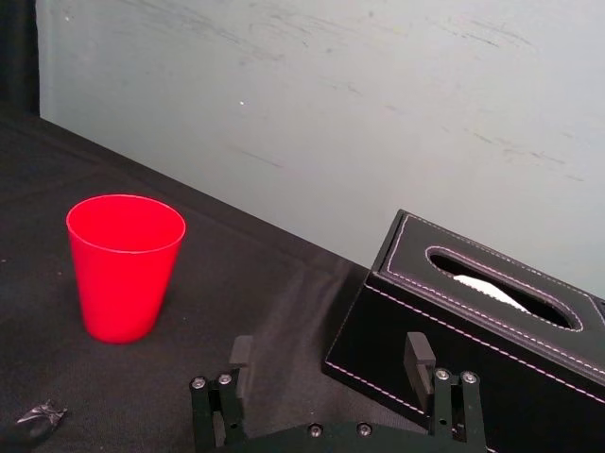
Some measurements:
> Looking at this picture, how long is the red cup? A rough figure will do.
around 9 cm
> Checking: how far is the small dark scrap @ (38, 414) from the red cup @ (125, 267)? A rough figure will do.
around 9 cm
